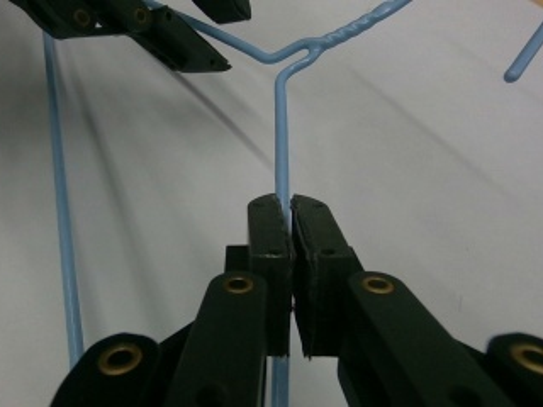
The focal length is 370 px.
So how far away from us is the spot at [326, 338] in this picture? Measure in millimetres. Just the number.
78
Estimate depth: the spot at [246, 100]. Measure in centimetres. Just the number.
20.2
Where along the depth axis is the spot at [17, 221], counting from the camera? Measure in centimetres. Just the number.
15.9
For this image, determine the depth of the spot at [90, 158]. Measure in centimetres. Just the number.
17.8
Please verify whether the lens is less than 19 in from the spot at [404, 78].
Yes.
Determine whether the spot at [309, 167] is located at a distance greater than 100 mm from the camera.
Yes.
